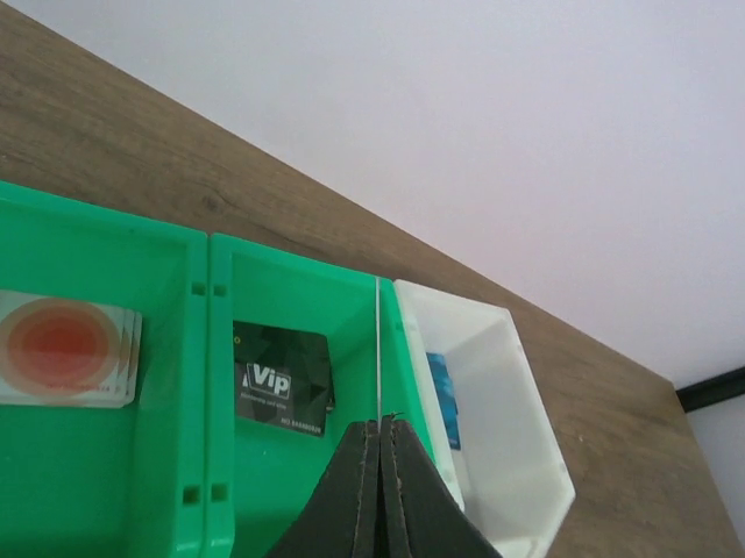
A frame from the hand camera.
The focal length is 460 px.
Q: Poking the white bin at (523, 453) so it moves toward the image's vertical centre line: right or left side?
(A) right
(B) left
A: (A) right
Q: Are both of these false from the camera's view: 'the red circle is right of the gripper' and 'the gripper is left of the red circle'?
(A) yes
(B) no
A: (A) yes
